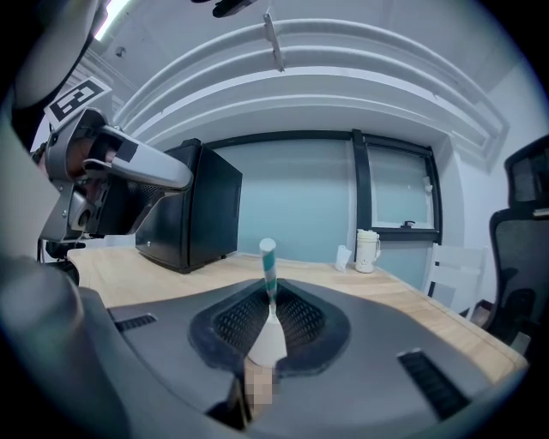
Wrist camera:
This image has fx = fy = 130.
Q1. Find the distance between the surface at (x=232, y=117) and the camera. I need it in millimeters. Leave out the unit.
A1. 882

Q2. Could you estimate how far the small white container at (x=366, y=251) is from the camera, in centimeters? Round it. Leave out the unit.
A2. 47

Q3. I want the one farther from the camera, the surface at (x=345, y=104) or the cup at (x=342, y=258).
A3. surface at (x=345, y=104)

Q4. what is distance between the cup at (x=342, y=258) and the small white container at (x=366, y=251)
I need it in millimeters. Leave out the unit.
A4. 109

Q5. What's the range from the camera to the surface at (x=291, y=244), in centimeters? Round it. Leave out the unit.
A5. 106

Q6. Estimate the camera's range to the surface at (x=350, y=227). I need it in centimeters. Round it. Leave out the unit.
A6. 96

